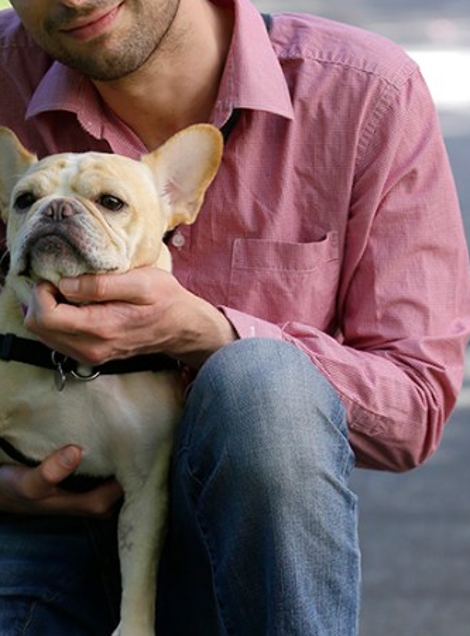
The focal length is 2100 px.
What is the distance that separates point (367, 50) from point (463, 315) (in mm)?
464

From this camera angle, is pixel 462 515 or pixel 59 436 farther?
pixel 462 515

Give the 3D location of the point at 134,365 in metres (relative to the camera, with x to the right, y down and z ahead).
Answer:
(-0.16, 0.07, 3.30)

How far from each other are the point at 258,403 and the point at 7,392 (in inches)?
18.9

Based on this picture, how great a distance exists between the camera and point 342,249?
3449mm

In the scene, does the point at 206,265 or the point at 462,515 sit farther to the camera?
the point at 462,515

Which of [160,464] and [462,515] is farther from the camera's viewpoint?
[462,515]

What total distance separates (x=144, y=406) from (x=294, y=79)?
1.97 ft

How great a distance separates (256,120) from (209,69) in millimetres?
154

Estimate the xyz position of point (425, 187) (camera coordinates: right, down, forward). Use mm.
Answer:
(308, -211, 3427)

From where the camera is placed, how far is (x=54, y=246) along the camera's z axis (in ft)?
10.3

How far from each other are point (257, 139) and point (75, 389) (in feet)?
1.69

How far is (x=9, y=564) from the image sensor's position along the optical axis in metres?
3.33

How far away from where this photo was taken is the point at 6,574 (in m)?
3.31

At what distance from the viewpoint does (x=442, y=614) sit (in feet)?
17.7

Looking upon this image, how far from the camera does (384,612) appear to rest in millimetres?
5421

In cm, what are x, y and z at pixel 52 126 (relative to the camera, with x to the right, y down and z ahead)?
(-30, -32, 352)

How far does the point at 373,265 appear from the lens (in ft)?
11.2

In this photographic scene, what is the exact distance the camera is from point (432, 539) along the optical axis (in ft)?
19.8

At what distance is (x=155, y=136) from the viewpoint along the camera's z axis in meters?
3.58

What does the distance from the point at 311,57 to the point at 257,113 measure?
0.14 metres
